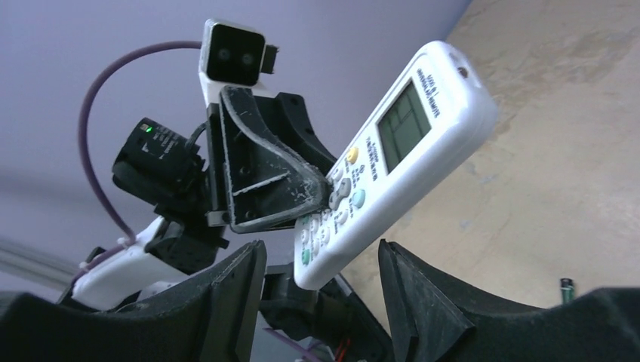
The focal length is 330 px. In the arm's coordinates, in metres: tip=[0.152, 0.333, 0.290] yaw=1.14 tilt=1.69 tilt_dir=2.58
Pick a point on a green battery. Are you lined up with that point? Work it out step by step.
Green battery: at (567, 289)
Spot straight below the gripper: (326, 246)
Offset right in the image ≈ 0.033 m
Offset up in the image ≈ 0.078 m, after correcting for the viewing angle (in raw pixels, the point is below the landing spot)
Image right, in the arm's axes = (cos(yaw), sin(yaw)) = (cos(1.14), sin(1.14)) = (0.418, 0.909)
Image up, in the arm's axes = (-sin(yaw), cos(yaw)) = (-0.909, 0.418)
Move = offset right × image right + offset up × image up = 0.033 × (0.418, 0.909) + 0.078 × (-0.909, 0.418) = (-0.057, 0.063) m
Target = tip + move = (0.152, 0.333) + (-0.057, 0.063) = (0.095, 0.396) m
Distance to move = √((-0.057)² + 0.063²) = 0.085 m
Lined up (within 0.02 m)? 0.085 ≥ 0.02, so no
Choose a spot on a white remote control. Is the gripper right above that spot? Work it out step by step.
White remote control: at (429, 124)
Spot straight below the gripper: (326, 246)
Offset right in the image ≈ 0.071 m
Offset up in the image ≈ -0.009 m, after correcting for the viewing angle (in raw pixels, the point is above the landing spot)
Image right, in the arm's axes = (cos(yaw), sin(yaw)) = (cos(1.14), sin(1.14)) = (0.418, 0.909)
Image up, in the arm's axes = (-sin(yaw), cos(yaw)) = (-0.909, 0.418)
Move = offset right × image right + offset up × image up = 0.071 × (0.418, 0.909) + (-0.009) × (-0.909, 0.418) = (0.038, 0.061) m
Target = tip + move = (0.152, 0.333) + (0.038, 0.061) = (0.190, 0.394) m
Distance to move = √(0.038² + 0.061²) = 0.072 m
Lined up (within 0.02 m)? 0.072 ≥ 0.02, so no
